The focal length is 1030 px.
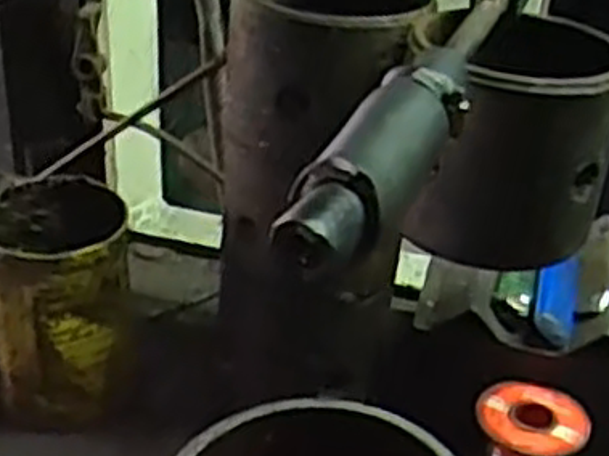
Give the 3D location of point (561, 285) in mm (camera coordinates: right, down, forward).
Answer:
(131, 29, 524)

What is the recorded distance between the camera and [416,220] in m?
0.420

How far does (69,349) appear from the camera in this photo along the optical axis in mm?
512

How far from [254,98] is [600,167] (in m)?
0.150

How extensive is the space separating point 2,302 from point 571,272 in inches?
11.39

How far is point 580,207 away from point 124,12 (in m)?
0.317

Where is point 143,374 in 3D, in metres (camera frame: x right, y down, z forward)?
(-0.091, 0.083, 0.577)

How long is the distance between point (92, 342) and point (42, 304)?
0.037 m

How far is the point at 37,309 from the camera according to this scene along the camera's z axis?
0.494m

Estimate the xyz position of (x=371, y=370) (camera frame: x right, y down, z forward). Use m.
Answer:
(0.034, 0.072, 0.519)

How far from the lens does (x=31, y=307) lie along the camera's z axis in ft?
1.616

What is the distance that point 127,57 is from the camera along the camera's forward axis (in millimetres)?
631

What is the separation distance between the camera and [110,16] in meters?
0.608

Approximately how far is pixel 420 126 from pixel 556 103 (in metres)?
0.089

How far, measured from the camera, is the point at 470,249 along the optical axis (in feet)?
1.360

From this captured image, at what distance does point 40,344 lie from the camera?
1.659ft

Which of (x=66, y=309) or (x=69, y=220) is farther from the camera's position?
(x=69, y=220)

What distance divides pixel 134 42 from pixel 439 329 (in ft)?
0.861

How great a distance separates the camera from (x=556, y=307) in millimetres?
510
